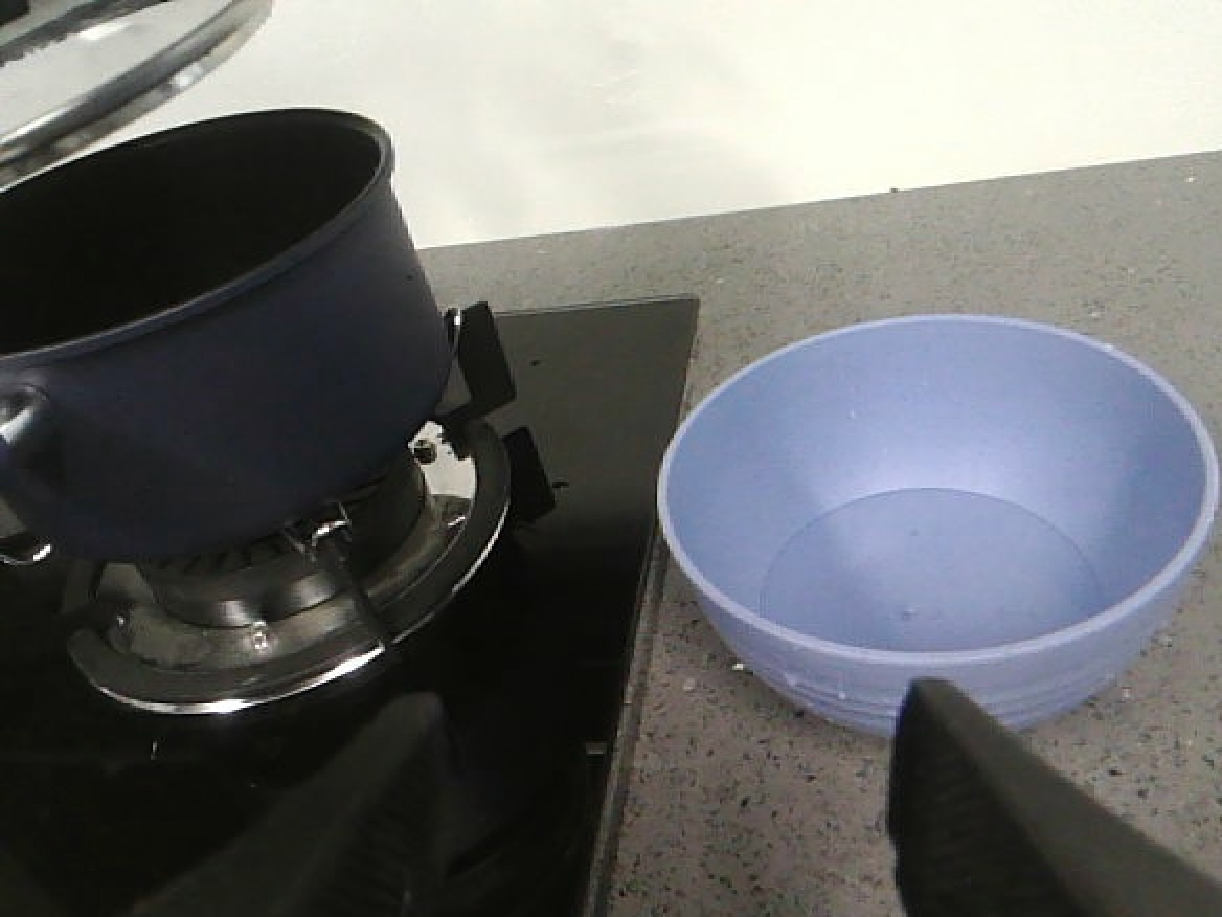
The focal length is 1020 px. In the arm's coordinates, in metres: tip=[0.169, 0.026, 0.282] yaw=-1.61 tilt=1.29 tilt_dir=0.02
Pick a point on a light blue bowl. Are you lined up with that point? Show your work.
Light blue bowl: at (965, 501)
Going straight down, the gripper lands: below the image
Offset right in the image ≈ 0.077 m
Offset up in the image ≈ 0.212 m
Image right, in the arm's axes = (cos(yaw), sin(yaw)) = (cos(-1.61), sin(-1.61)) = (-0.039, -0.999)
Image up, in the arm's axes = (-sin(yaw), cos(yaw)) = (0.999, -0.039)
Move = offset right · image right + offset up · image up = 0.077 · (-0.039, -0.999) + 0.212 · (0.999, -0.039) = (0.209, -0.085) m
New position = tip + move = (0.169, 0.026) + (0.209, -0.085) = (0.378, -0.059) m
Length of the move = √(0.209² + (-0.085)²) = 0.226 m
Lined up (within 0.02 m)? 0.226 ≥ 0.02, so no
